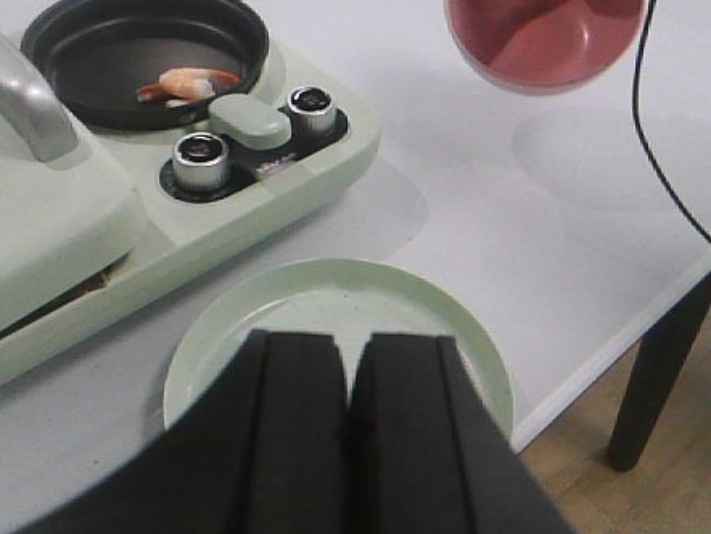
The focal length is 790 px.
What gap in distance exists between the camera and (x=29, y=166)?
40.0 centimetres

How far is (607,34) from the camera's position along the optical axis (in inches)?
20.16

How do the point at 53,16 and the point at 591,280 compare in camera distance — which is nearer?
the point at 591,280

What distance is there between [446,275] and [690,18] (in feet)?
1.44

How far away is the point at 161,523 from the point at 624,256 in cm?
50.7

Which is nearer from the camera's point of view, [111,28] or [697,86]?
[111,28]

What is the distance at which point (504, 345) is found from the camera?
1.577 ft

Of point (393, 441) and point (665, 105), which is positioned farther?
point (665, 105)

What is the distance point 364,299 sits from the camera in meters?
0.49

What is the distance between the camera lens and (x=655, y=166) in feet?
1.93

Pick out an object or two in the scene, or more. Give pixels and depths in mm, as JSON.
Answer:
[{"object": "shrimp", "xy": [189, 82], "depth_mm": 515}, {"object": "empty green plate", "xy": [433, 316], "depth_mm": 478}, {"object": "pink bowl", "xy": [546, 4], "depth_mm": 531}]

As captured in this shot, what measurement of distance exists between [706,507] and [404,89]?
0.98 metres

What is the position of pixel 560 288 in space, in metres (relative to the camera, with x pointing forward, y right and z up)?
(0.514, 0.133, -0.014)

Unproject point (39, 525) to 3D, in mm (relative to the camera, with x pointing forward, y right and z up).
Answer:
(68, -26, -21)

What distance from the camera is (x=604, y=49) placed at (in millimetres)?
511

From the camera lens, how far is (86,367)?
450mm

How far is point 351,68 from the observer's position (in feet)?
2.19

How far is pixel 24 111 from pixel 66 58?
7.45 inches
